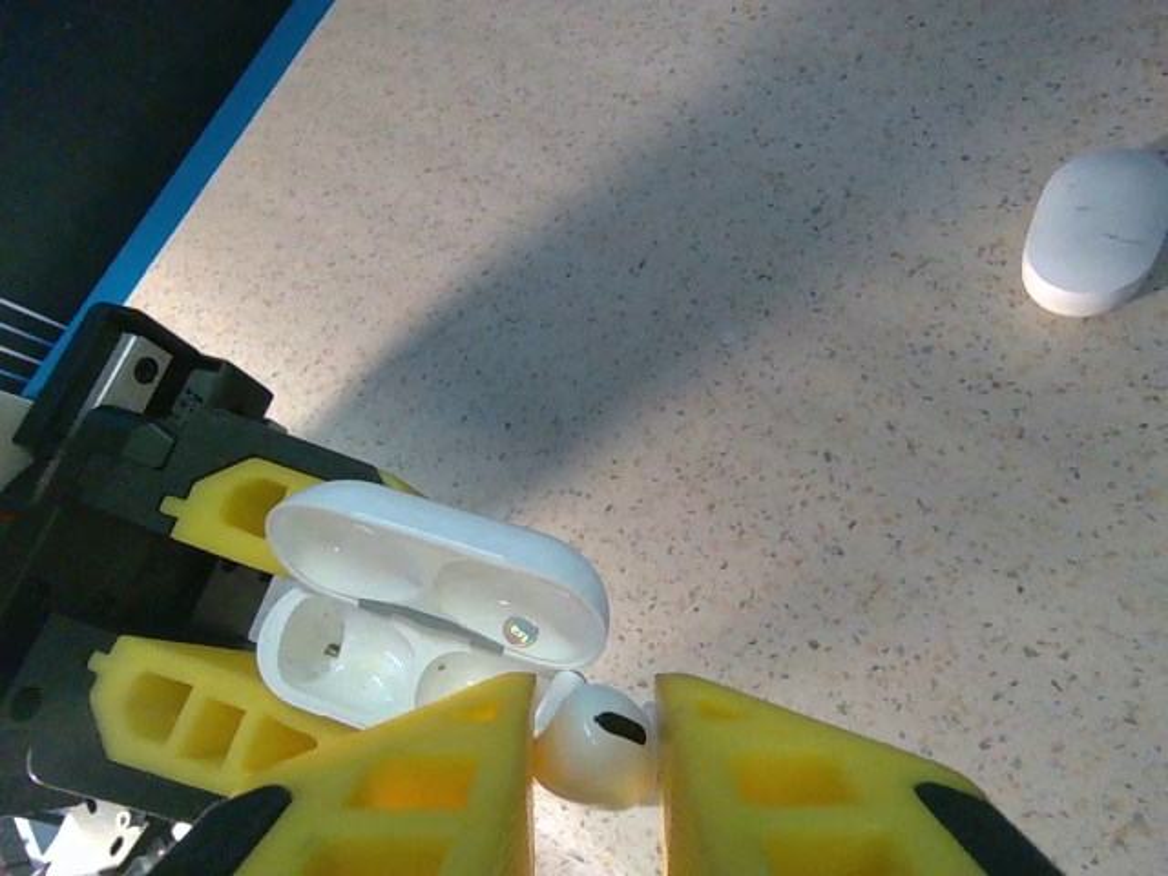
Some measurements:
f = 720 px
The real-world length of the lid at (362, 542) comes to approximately 2.3 inches.
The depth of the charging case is 4.7 inches.
